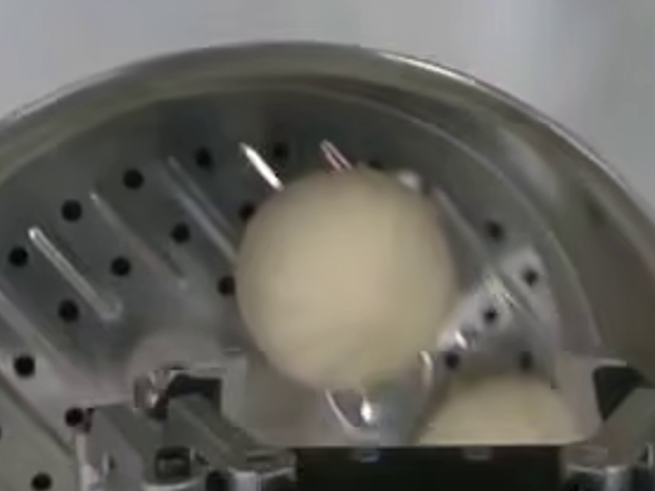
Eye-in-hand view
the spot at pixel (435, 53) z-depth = 445 mm.
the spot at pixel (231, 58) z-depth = 205 mm.
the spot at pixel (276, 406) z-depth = 289 mm.
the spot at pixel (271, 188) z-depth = 281 mm.
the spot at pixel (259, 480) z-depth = 151 mm.
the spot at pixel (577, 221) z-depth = 285 mm.
